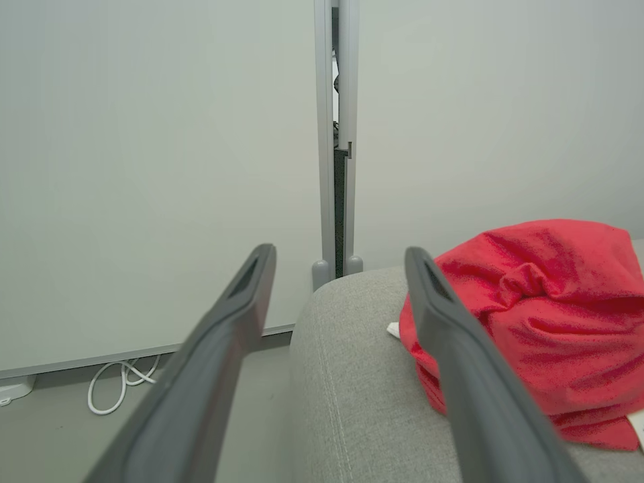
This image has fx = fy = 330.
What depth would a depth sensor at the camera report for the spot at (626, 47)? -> 66 cm.
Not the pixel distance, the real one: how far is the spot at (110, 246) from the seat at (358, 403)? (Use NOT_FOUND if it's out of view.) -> 58 cm.
